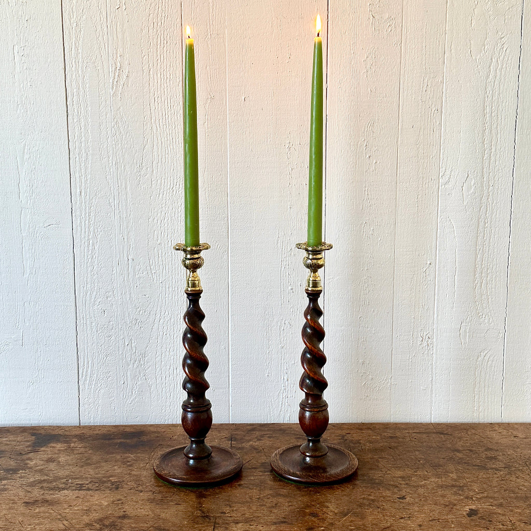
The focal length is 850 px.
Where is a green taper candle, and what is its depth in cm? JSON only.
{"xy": [316, 149], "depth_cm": 120.3}
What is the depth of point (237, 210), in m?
1.387
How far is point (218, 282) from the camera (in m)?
1.397
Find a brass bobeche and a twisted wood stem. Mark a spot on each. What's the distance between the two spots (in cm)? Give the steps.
Brass bobeche: at (313, 264), depth ~ 120.2 cm
Twisted wood stem: at (195, 382), depth ~ 120.5 cm
Gap across the image ~ 23.8 cm
Depth gap = 120.5 - 120.2 = 0.3 cm
Straight-line distance = sqrt(gap across the image**2 + depth gap**2) = sqrt(23.8**2 + 0.3**2) = 23.8 cm
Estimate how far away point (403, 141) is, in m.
1.380
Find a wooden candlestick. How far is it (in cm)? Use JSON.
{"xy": [195, 402], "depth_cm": 120.9}
